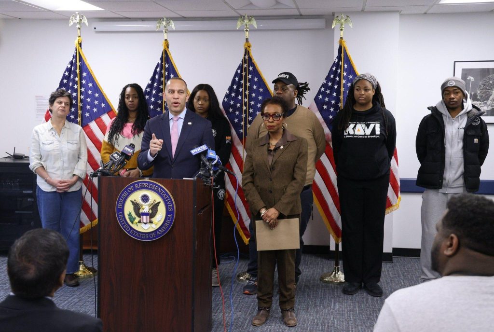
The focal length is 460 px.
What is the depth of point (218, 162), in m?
2.787
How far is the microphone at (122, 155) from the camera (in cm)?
275.2
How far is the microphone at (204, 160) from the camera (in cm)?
275.0
